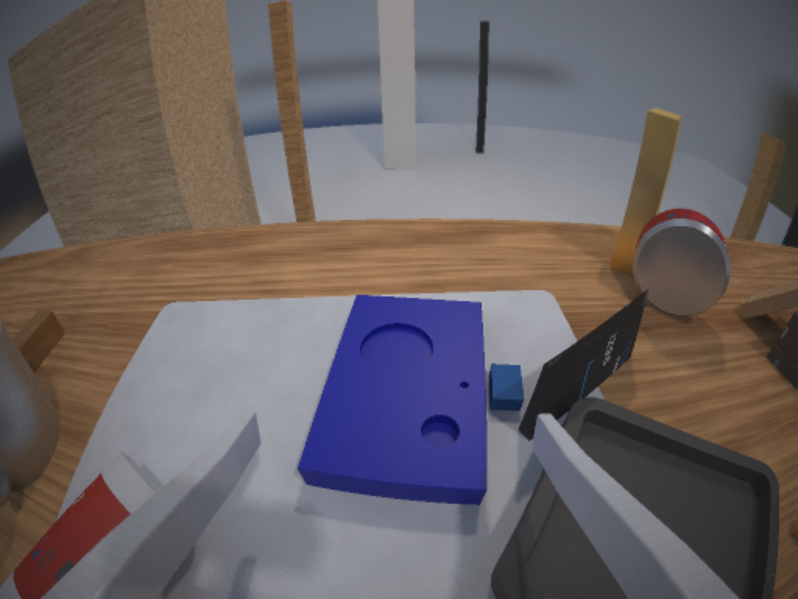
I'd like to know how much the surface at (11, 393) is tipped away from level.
88 deg.
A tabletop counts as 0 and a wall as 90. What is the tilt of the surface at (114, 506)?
21 deg.
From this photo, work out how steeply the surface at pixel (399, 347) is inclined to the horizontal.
0 deg.
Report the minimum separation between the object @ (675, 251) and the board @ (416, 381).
13.7 cm.
